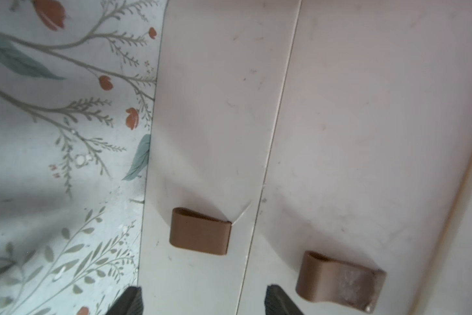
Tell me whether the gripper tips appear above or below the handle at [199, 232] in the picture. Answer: below
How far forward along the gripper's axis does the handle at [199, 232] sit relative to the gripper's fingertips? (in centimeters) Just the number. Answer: 4
